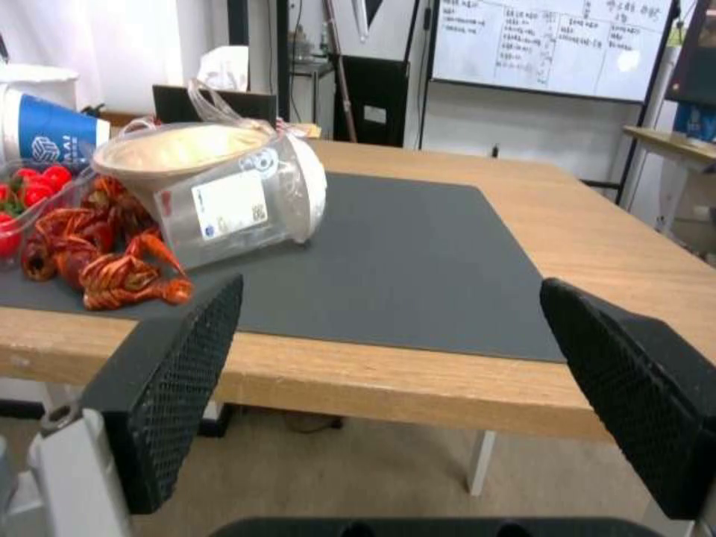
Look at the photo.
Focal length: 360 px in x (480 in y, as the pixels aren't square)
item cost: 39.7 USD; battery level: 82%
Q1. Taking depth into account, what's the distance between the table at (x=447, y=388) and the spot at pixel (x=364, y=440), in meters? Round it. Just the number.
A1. 1.02

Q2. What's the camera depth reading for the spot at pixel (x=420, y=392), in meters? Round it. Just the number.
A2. 0.24

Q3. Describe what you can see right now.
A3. Between two black gripper fingers, a wooden table with a dark mat holds red crayfish, small red tomatoes and some cups and containers at the left, with a written-on board on the wall behind.

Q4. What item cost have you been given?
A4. 39.7 USD

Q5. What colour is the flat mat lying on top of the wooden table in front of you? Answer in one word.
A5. Grey

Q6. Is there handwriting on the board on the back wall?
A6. Yes, the board on the back wall has handwriting on it.

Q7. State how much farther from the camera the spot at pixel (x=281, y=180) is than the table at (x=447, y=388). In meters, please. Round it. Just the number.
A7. 0.10

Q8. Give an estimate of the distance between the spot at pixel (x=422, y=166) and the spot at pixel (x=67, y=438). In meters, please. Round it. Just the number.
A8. 0.71

